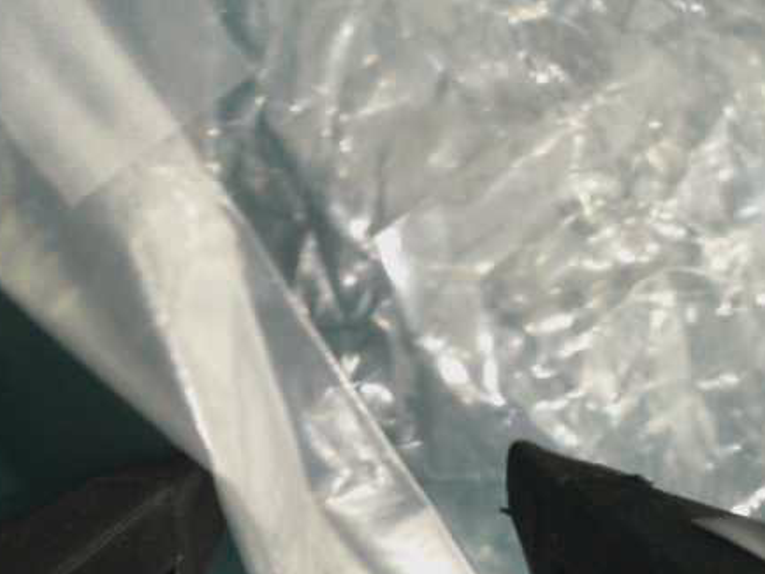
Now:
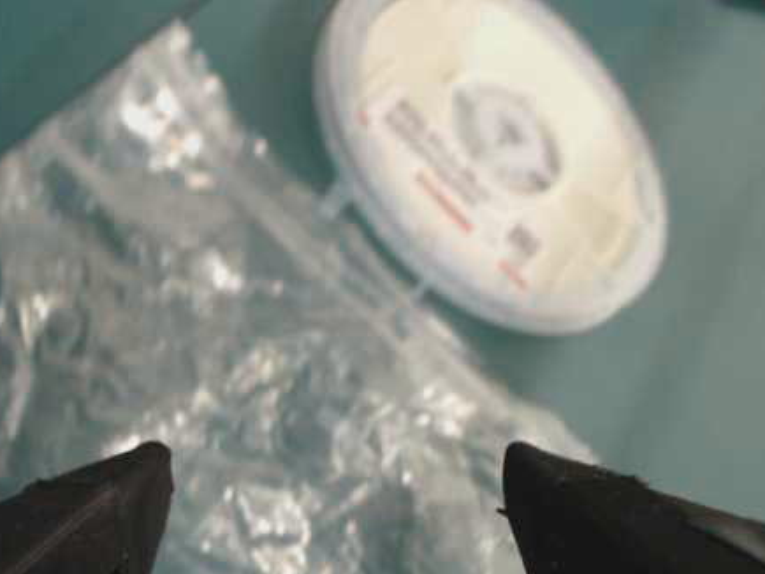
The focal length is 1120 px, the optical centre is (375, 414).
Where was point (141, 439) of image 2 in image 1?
[498, 142]
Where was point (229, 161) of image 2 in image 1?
out of view
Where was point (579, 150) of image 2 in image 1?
out of view
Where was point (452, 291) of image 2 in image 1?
out of view
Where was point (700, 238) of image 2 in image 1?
out of view
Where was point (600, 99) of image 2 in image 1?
out of view
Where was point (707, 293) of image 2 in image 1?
out of view
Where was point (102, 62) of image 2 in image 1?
out of view
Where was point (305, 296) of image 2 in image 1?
out of view
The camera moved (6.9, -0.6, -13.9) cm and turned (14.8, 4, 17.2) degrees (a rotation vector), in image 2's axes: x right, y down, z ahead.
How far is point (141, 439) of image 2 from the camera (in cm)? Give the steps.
In image 1: (498, 142)
Lens distortion: small
With the camera's turn undone = (498, 142) rotated by (-14.8, -4, -17.2) degrees = (377, 421)
Disparity in x = 377 − 141 = 236 px
Pixels from centre = 377 − 375 = 2 px
Depth = (focal length × move right − pixels from centre × move ahead) / disparity = (1120 × 6.9 − 2 × (-13.9)) / 236 = (7728 − (-27.8)) / 236 = 7755.8 / 236 = 32.9 cm
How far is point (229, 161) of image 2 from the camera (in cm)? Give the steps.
In image 1: out of view, so can't triangulate
Depth by eye ≈ 38.8 cm
